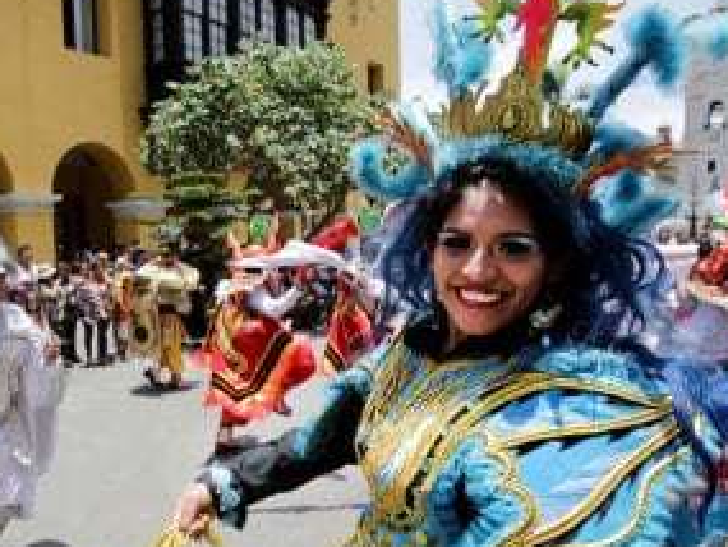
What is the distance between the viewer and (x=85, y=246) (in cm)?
2209

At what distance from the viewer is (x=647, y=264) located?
5.84 feet

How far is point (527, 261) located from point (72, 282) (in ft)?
38.9

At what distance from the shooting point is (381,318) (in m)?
2.21

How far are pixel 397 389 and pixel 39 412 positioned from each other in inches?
135

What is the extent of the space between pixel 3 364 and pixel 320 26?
24.2 meters

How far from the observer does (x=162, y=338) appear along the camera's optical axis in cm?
982

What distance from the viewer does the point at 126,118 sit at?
19.4 m

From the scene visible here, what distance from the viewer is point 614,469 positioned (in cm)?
137

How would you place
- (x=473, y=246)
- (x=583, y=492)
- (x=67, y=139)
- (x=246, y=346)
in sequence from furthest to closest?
(x=67, y=139) > (x=246, y=346) > (x=473, y=246) > (x=583, y=492)

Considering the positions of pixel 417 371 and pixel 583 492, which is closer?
pixel 583 492

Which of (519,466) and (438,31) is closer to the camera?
(519,466)

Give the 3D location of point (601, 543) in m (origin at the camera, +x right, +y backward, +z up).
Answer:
(0.37, -1.28, -0.43)

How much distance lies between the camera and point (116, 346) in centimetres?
1313

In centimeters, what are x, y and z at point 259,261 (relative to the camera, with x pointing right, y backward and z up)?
(-61, -440, 6)

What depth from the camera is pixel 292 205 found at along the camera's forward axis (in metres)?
17.7

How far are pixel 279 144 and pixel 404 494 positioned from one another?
52.7ft

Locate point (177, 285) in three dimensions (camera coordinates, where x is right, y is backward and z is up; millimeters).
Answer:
(-2507, -10159, -147)

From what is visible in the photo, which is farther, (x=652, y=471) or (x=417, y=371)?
(x=417, y=371)

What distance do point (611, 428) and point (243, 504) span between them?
89 centimetres

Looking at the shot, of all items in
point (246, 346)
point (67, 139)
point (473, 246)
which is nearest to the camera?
point (473, 246)

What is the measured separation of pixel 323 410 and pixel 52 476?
15.5 feet

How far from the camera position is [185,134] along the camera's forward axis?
1692 centimetres
